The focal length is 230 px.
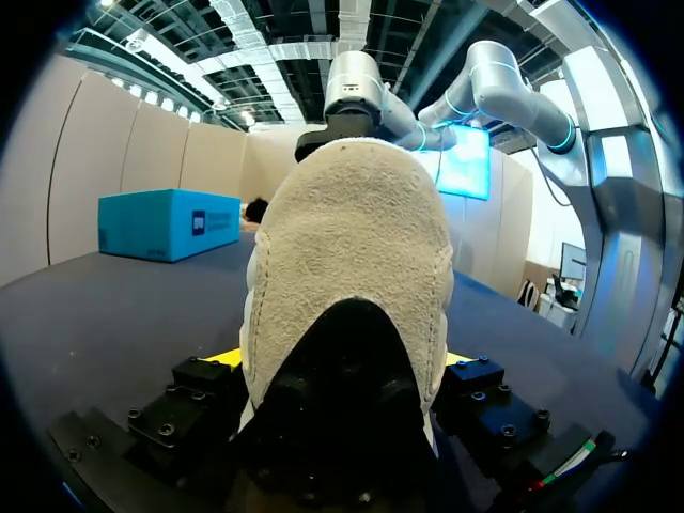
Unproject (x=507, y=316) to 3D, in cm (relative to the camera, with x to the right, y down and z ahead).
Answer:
(23.9, 7.9, 25.2)

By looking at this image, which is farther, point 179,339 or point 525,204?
point 525,204

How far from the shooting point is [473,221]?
6.584 feet

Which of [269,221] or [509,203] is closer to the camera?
[269,221]

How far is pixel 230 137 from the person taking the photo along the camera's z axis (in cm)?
219.4

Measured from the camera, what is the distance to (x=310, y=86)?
155.21 inches

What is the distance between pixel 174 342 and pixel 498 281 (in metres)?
2.911

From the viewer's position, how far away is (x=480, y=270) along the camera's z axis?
2150mm

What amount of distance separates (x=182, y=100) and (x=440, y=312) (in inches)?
229.89

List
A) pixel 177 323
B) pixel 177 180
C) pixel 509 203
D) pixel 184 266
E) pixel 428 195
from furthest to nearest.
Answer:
pixel 509 203, pixel 177 180, pixel 184 266, pixel 177 323, pixel 428 195

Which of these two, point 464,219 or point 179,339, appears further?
point 464,219

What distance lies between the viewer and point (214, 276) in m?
0.311

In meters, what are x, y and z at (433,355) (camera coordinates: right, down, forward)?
(0.028, 0.028, 0.059)

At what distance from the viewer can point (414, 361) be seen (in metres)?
0.056

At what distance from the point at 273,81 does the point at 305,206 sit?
4820 mm

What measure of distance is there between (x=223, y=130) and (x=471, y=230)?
298.9 cm

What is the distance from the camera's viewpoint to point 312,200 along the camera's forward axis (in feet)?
0.199

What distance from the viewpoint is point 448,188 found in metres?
1.672

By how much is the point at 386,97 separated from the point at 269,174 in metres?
2.320

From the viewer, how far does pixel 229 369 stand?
0.069 metres

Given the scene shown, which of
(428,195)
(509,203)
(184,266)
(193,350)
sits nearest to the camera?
(428,195)

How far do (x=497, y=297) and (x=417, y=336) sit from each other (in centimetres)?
39.4

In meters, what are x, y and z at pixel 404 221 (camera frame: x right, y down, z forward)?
(0.018, -0.011, 0.059)
